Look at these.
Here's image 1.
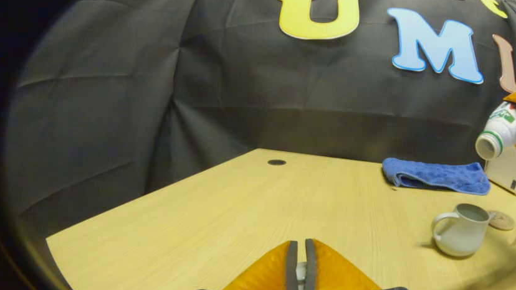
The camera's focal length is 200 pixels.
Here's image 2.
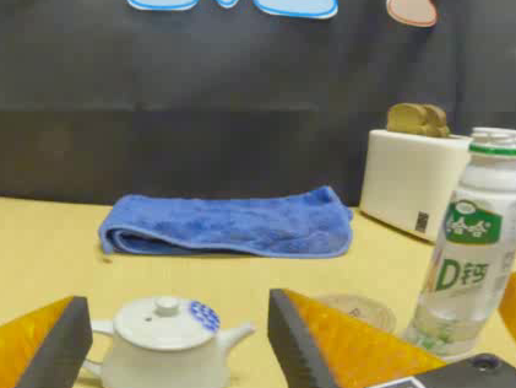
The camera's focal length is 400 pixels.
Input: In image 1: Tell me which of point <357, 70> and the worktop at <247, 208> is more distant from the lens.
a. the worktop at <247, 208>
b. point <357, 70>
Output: b
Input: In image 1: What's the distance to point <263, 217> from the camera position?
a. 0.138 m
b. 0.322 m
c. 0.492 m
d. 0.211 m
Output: b
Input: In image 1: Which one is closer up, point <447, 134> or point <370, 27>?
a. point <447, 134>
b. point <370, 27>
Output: a
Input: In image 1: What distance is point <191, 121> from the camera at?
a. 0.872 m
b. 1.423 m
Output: a
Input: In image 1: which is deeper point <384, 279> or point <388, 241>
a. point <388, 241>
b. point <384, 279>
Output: a
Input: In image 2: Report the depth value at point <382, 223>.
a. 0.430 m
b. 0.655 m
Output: b
